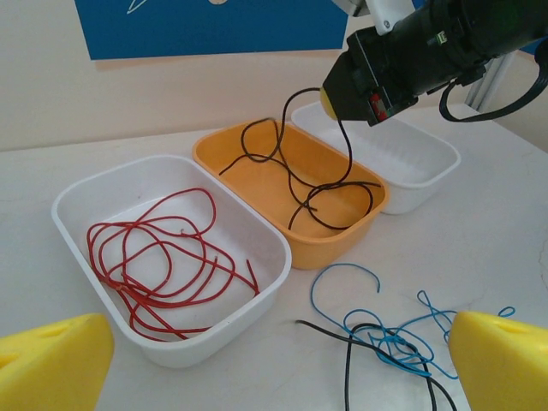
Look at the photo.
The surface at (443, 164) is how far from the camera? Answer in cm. I'd estimate 50 cm.
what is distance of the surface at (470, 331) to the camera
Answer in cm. I'd estimate 8 cm.
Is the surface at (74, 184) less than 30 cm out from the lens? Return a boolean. false
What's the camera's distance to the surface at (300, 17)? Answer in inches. The depth is 22 in.
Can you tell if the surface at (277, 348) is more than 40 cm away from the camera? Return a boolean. false
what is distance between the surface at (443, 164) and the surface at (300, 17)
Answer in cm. Roughly 33 cm in a straight line.
